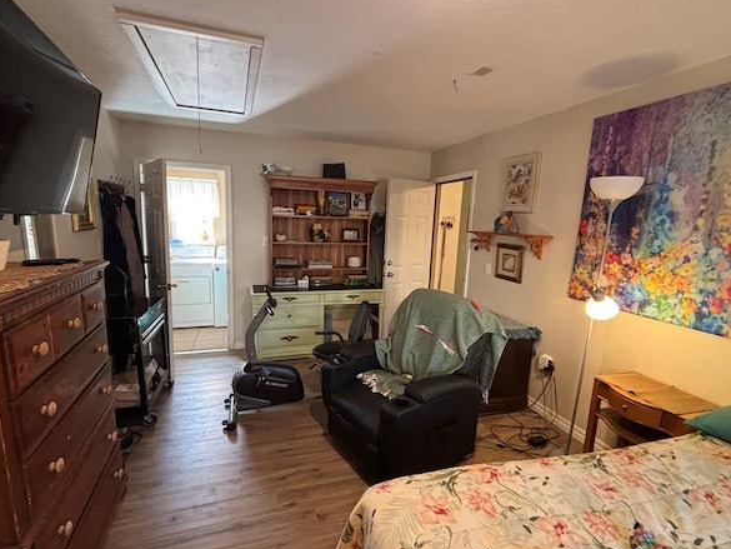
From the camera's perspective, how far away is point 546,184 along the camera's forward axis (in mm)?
2860

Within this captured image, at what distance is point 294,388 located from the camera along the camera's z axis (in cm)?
269

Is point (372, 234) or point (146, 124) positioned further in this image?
point (372, 234)

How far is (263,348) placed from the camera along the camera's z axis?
3.72 meters

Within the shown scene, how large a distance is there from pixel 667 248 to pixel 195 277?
490 centimetres

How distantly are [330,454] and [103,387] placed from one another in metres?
1.43

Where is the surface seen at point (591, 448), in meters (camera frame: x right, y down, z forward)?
(1.45, 1.12, 2.26)

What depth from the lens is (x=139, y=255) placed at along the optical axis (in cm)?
306

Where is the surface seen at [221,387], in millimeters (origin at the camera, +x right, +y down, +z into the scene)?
(-1355, 1055, 3148)

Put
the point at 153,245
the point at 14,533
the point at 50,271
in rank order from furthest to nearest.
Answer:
the point at 153,245, the point at 50,271, the point at 14,533

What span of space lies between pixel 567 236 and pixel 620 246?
1.33 feet

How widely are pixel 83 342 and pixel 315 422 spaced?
177 cm

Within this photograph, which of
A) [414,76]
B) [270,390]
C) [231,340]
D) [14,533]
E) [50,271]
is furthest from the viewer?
[231,340]

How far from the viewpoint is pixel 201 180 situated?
202 inches

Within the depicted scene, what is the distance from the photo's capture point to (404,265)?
4.41 metres

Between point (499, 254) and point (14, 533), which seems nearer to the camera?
point (14, 533)

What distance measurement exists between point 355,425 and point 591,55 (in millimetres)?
2479

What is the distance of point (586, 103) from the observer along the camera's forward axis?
254cm

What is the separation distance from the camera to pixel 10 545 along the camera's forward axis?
93 centimetres

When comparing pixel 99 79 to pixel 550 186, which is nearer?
pixel 99 79

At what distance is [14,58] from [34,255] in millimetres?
1174

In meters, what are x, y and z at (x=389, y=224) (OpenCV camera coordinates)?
(0.28, -0.62, 4.21)

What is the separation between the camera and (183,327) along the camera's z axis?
183 inches
